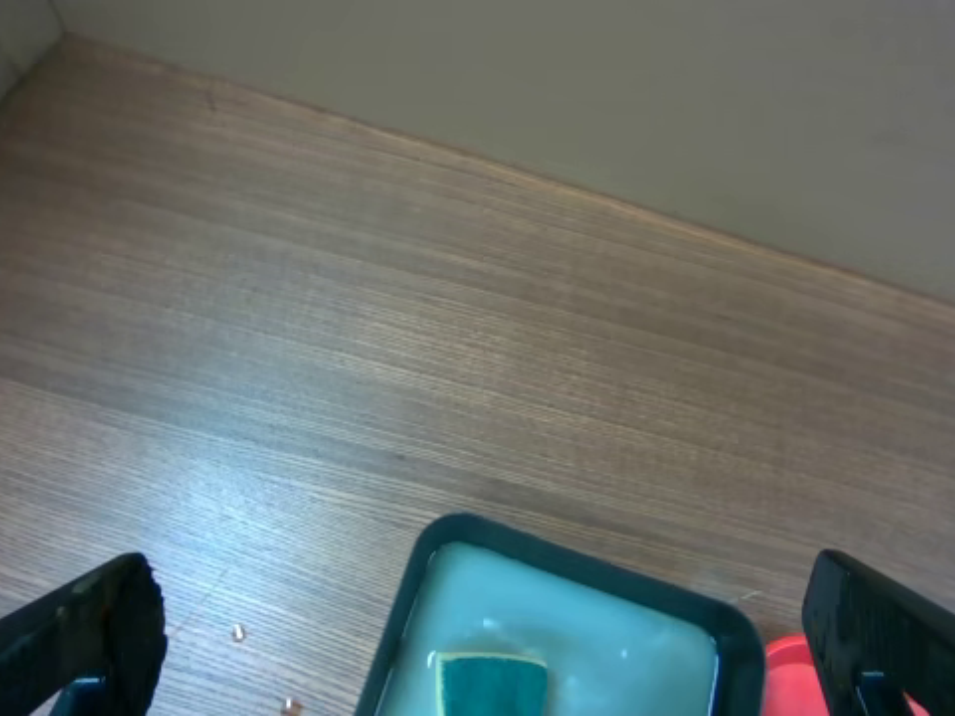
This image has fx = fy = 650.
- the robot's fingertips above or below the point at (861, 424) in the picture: below
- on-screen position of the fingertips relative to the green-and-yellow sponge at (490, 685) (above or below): above
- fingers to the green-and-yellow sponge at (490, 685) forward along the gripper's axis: 14.1 centimeters
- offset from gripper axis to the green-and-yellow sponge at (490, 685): right by 0.3 centimeters and down by 20.9 centimeters
